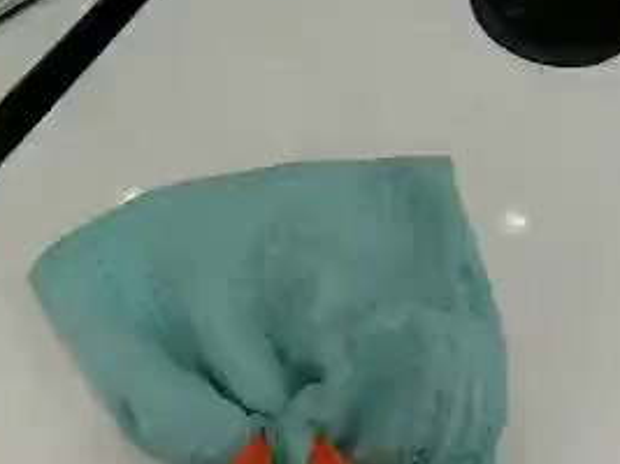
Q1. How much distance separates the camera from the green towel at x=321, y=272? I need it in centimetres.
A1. 20.5

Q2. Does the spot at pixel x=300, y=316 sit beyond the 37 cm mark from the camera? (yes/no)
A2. no

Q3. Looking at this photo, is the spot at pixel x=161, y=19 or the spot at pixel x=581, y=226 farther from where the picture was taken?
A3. spot at pixel x=161, y=19

